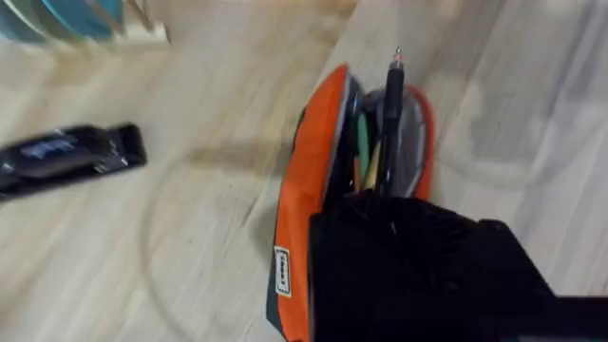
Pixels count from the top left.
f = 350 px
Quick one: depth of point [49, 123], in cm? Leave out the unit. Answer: 31.9
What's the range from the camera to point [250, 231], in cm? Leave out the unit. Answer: 31.5
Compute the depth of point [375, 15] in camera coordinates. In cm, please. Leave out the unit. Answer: 35.1
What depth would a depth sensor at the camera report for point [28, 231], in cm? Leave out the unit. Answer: 30.5
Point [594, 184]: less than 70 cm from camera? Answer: Yes
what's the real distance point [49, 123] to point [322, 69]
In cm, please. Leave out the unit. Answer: 26.0
